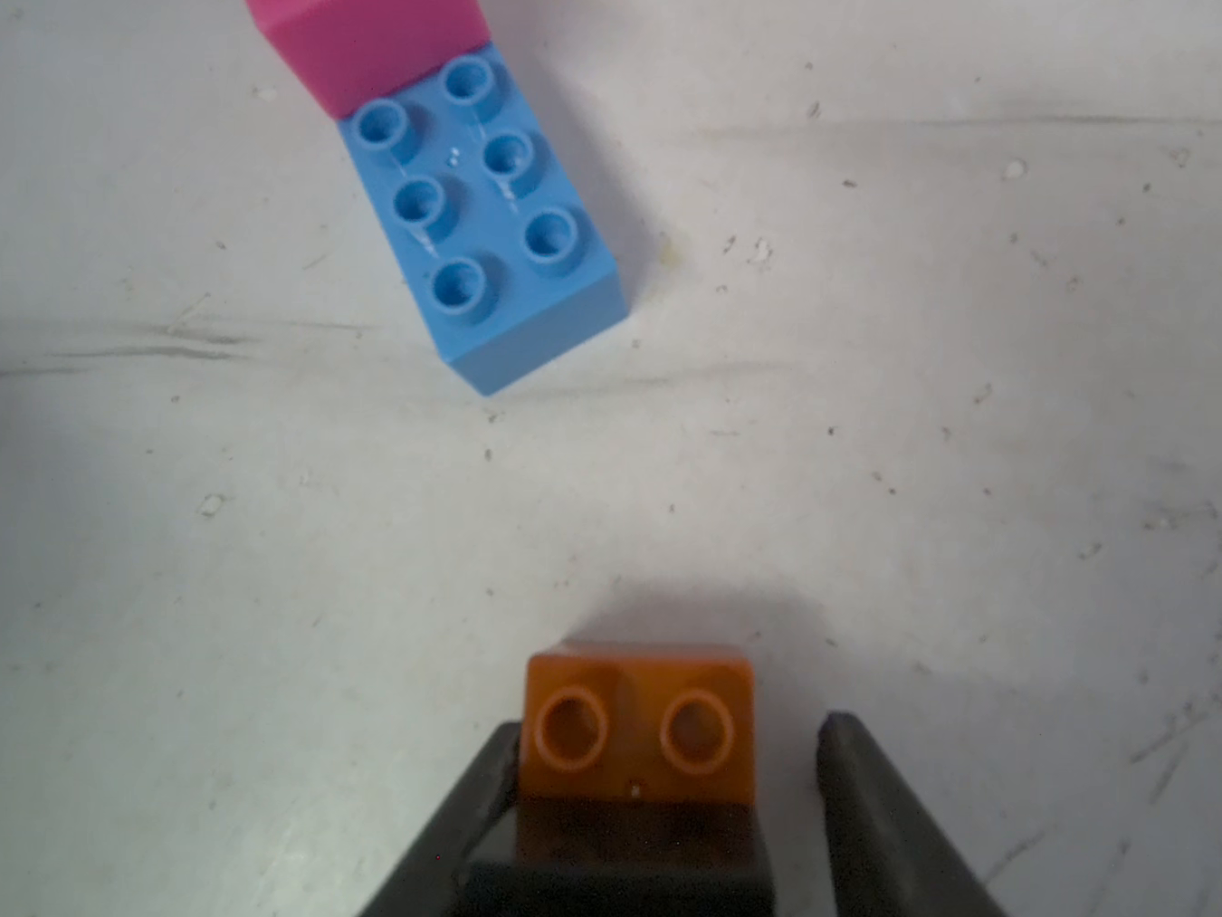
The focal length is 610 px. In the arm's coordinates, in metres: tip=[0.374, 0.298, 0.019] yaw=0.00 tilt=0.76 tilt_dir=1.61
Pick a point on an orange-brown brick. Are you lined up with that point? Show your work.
Orange-brown brick: at (639, 723)
Spot straight below the gripper: (675, 754)
Error right in the picture ~ -0.005 m
Error up in the picture ~ 0.007 m
Picture right, in the arm's axes = (cos(yaw), sin(yaw)) = (cos(0.00), sin(0.00)) = (1.000, 0.000)
Picture up, in the arm's axes = (-sin(yaw), cos(yaw)) = (0.000, 1.000)
Move = error right * picture right + error up * picture up = -0.005 * (1.000, 0.000) + 0.007 * (0.000, 1.000) = (-0.005, 0.007) m
New position = tip + move = (0.374, 0.298) + (-0.005, 0.007) = (0.369, 0.305) m
Length of the move = sqrt((-0.005)**2 + 0.007**2) = 0.009 m
Lined up (within 0.02 m)? 0.009 < 0.02, so yes
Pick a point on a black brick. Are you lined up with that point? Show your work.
Black brick: at (621, 900)
Spot straight below the gripper: (675, 754)
Error right in the picture ~ -0.005 m
Error up in the picture ~ -0.006 m
Picture right, in the arm's axes = (cos(yaw), sin(yaw)) = (cos(0.00), sin(0.00)) = (1.000, 0.000)
Picture up, in the arm's axes = (-sin(yaw), cos(yaw)) = (0.000, 1.000)
Move = error right * picture right + error up * picture up = -0.005 * (1.000, 0.000) + (-0.006) * (0.000, 1.000) = (-0.005, -0.006) m
New position = tip + move = (0.374, 0.298) + (-0.005, -0.006) = (0.369, 0.292) m
Length of the move = sqrt((-0.005)**2 + (-0.006)**2) = 0.008 m
Lined up (within 0.02 m)? 0.008 < 0.02, so yes
